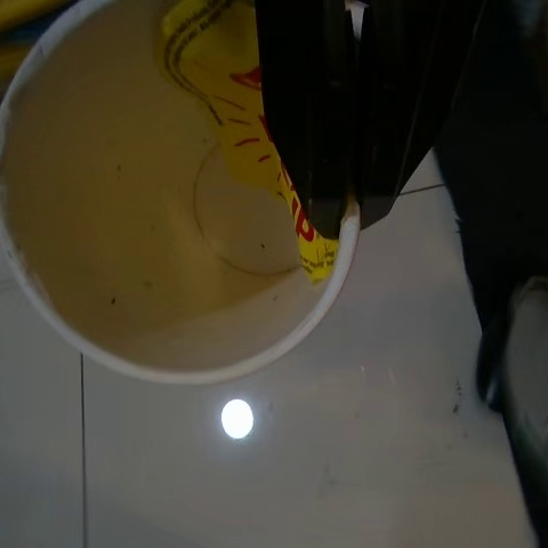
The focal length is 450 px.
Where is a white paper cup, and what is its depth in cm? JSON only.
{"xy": [159, 263], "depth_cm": 14.6}
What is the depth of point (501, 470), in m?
0.522
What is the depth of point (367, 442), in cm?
56.0
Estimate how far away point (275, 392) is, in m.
0.591
